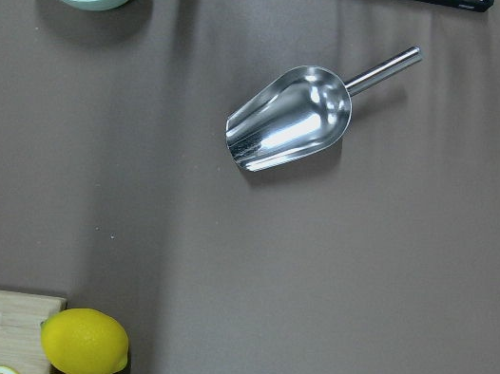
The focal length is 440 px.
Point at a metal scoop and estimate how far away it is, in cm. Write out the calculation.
Location: (298, 117)
Endpoints: (299, 67), (345, 129)
Apparent size = sqrt((345 - 299)^2 + (129 - 67)^2) = 77 px
Actual size: about 8.8 cm
Distance from the camera = focal length * actual size / apparent size = 440 * 8.8 / 77 = 50.3 cm
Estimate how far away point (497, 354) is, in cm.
52.0
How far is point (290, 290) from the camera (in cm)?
50.8
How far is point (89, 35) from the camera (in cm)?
51.8
